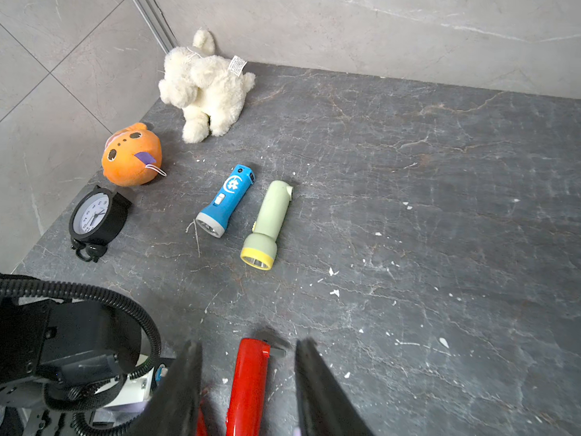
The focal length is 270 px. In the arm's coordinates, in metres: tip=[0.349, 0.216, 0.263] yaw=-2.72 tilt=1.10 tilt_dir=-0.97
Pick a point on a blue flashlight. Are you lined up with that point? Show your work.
Blue flashlight: pixel (213, 218)
Where the gripper would land, going straight down: (327, 381)
Offset right in the image ≈ -0.132 m
Offset up in the image ≈ 0.187 m
Image right, in the arm's axes = (cos(yaw), sin(yaw)) = (cos(-2.72), sin(-2.72)) = (-0.912, -0.409)
Image up, in the arm's axes = (-sin(yaw), cos(yaw)) = (0.409, -0.912)
Move = offset right × image right + offset up × image up = -0.132 × (-0.912, -0.409) + 0.187 × (0.409, -0.912) = (0.197, -0.117) m
Goal = tip + move = (0.349, 0.216) + (0.197, -0.117) = (0.546, 0.099) m
Distance to move = √(0.197² + (-0.117)²) = 0.229 m
Lined up (within 0.02 m)? 0.229 ≥ 0.02, so no
